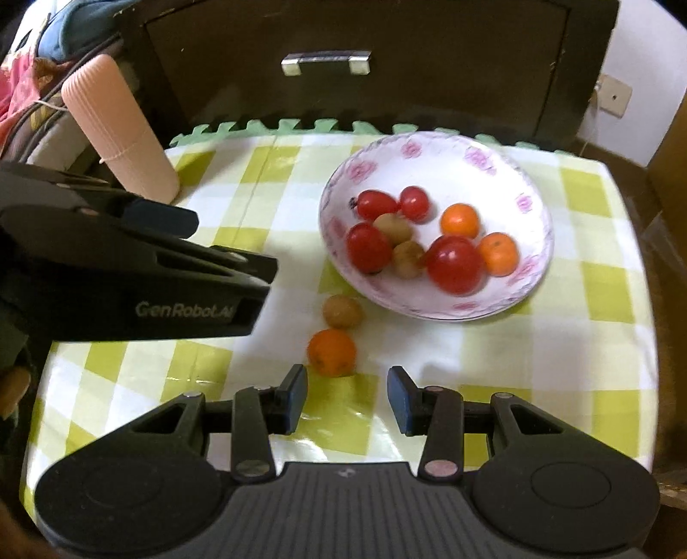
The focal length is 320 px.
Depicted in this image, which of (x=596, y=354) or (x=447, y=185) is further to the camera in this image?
(x=447, y=185)

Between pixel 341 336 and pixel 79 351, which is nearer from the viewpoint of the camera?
pixel 341 336

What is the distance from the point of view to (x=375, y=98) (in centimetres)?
30.0

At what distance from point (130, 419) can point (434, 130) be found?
16.65 inches

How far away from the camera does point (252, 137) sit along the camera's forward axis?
1.125 ft

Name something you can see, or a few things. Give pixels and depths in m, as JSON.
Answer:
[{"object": "metal handle", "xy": [328, 56], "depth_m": 0.252}, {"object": "brownish round fruit", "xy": [342, 311], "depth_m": 0.222}, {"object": "orange", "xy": [332, 351], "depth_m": 0.205}, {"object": "worktop", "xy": [601, 215], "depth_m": 0.240}, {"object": "ribbed pink roll", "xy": [118, 129], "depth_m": 0.206}]

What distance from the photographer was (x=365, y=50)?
0.814 feet

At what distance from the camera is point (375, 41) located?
0.236m

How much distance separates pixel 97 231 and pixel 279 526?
0.081 metres

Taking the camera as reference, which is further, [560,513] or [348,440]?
[348,440]

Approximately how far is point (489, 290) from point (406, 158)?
0.147 meters

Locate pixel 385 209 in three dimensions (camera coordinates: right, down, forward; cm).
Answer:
(3.1, -7.1, 24.5)

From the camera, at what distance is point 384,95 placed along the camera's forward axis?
29.4 centimetres

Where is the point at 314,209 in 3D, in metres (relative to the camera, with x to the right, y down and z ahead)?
(-0.029, -0.082, 0.286)

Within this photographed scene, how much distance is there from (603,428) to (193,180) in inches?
18.69

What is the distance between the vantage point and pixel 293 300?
0.252 meters

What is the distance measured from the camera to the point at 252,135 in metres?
0.345

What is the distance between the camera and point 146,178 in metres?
0.267
